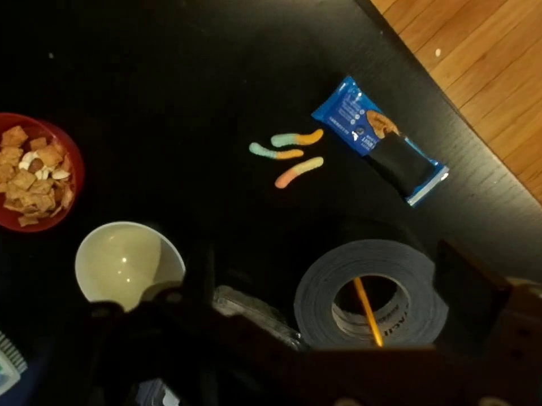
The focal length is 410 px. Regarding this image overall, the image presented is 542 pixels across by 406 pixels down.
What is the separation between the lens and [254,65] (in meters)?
0.40

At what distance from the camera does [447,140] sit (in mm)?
420

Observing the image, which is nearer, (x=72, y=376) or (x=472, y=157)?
(x=72, y=376)

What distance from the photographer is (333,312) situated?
1.471 feet

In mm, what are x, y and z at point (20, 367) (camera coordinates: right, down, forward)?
(-322, 212, 515)

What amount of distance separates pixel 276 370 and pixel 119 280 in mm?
410

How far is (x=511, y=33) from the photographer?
109.1 cm

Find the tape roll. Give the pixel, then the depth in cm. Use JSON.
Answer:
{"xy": [317, 297], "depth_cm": 42.5}

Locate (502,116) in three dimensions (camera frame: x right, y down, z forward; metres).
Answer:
(0.623, -0.234, 1.158)

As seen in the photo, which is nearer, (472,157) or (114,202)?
(472,157)

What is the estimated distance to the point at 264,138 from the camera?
42.4 cm

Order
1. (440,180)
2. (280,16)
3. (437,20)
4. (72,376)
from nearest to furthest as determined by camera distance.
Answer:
(72,376)
(280,16)
(440,180)
(437,20)

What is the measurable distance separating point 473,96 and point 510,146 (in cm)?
18.2

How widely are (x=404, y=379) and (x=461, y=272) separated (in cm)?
6.9

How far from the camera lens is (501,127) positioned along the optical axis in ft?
3.83

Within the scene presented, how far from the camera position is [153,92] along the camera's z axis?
0.41 meters

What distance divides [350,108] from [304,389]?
356 millimetres

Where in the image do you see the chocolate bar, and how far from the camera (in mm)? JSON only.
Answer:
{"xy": [370, 130], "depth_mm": 406}

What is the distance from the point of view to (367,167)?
1.412 feet
